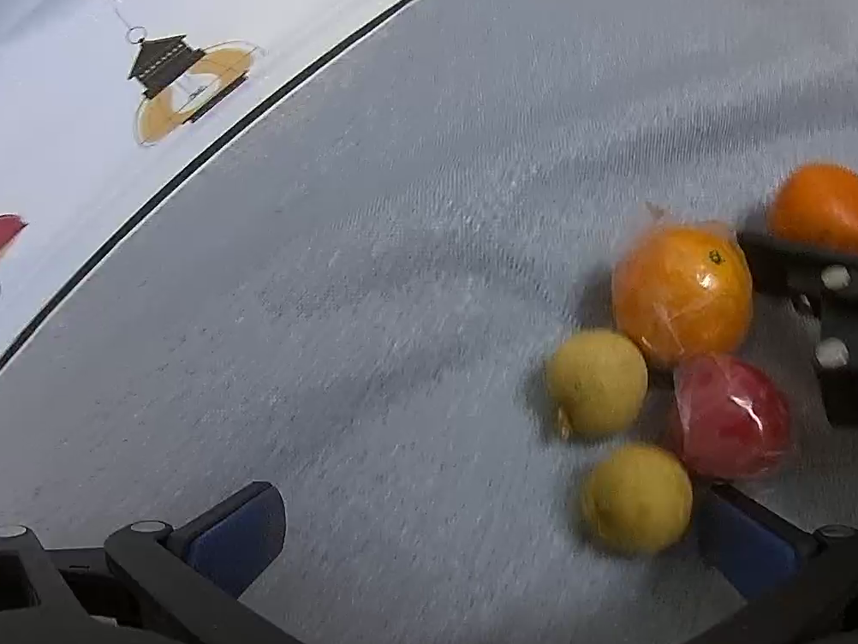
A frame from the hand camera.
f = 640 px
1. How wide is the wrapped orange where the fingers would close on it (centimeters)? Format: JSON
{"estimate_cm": 3.8}
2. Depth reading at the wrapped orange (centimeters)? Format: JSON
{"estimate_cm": 14.9}
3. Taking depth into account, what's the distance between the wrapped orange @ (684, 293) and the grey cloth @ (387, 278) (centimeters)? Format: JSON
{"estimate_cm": 8.5}
